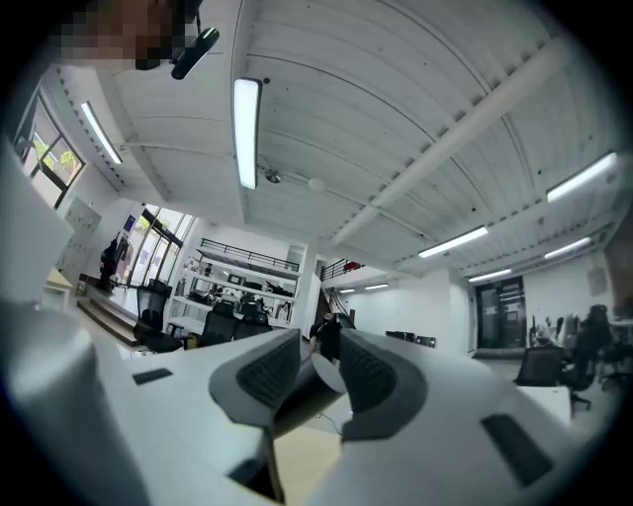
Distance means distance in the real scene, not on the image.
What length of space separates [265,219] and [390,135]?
261.5 centimetres

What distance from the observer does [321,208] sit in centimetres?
236.4

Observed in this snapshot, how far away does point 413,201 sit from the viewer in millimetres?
1811

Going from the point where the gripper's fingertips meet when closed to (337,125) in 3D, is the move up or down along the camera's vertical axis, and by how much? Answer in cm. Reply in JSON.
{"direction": "up", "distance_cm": 131.0}

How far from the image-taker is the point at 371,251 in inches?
139.28

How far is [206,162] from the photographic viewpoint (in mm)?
1584

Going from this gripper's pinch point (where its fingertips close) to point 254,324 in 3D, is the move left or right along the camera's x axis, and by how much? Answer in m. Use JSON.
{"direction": "left", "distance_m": 0.832}

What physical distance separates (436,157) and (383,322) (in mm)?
5258

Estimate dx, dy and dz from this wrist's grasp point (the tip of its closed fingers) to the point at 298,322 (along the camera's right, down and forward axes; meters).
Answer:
(-0.372, 1.123, 2.439)

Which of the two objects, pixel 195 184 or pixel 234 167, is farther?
pixel 195 184

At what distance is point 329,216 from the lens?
2554 millimetres

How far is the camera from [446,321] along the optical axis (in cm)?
301.9

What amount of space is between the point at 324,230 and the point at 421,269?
3.173m

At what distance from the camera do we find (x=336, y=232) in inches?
118.10

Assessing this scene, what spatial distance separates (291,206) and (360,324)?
563.9 centimetres

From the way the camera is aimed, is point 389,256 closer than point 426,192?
No

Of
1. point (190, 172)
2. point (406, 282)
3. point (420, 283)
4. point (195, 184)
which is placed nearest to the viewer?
point (190, 172)

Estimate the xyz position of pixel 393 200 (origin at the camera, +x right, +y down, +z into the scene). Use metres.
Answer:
(0.917, -0.715, 1.670)

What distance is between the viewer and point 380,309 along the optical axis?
17.191ft

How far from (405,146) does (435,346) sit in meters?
4.537

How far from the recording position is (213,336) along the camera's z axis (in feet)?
4.968

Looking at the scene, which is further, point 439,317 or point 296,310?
point 439,317

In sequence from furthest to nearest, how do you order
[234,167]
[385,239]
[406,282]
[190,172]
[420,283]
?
[406,282] > [420,283] > [385,239] > [190,172] > [234,167]

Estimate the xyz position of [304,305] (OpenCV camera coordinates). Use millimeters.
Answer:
(-280, 897, 2676)

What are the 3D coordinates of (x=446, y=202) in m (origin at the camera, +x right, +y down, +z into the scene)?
(1.787, -0.781, 1.642)

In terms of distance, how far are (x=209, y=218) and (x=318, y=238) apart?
238.3 cm

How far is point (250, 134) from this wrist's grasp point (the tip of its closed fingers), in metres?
1.505
